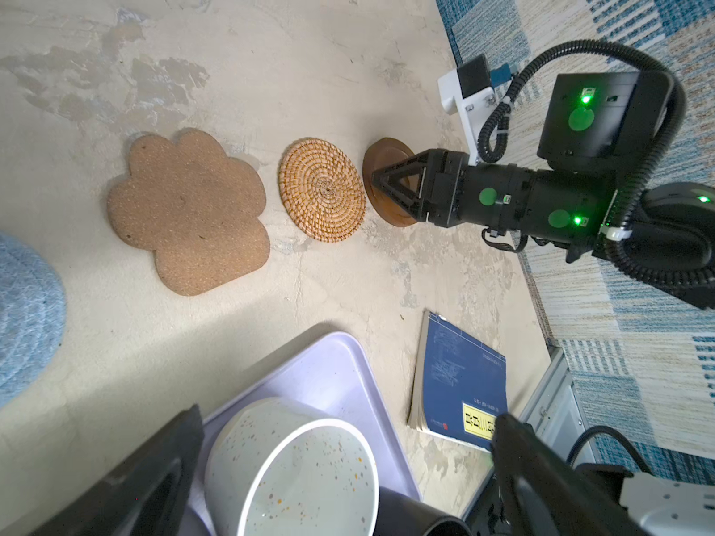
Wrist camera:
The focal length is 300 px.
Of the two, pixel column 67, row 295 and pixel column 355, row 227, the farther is pixel column 355, row 227.
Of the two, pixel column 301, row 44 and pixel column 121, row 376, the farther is pixel column 301, row 44.
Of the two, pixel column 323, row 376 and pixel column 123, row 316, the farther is pixel column 323, row 376.
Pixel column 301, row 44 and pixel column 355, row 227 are 21 cm apart.
